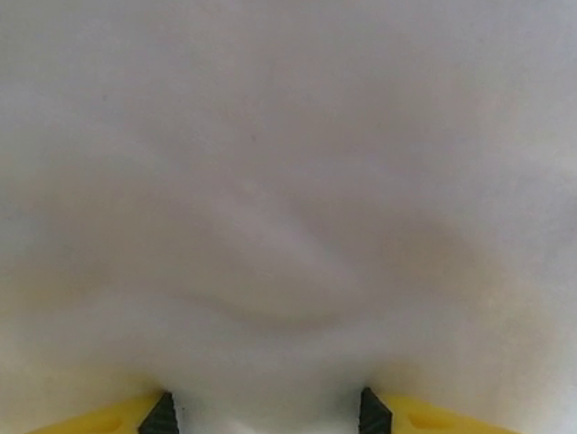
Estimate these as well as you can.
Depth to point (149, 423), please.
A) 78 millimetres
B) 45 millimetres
A)
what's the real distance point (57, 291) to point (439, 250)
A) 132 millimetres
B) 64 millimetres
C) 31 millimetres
B)
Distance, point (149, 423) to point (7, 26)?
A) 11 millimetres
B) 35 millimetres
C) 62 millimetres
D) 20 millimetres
C)
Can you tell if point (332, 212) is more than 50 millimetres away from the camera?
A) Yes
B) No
A)
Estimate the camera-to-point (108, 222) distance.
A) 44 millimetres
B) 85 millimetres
B)
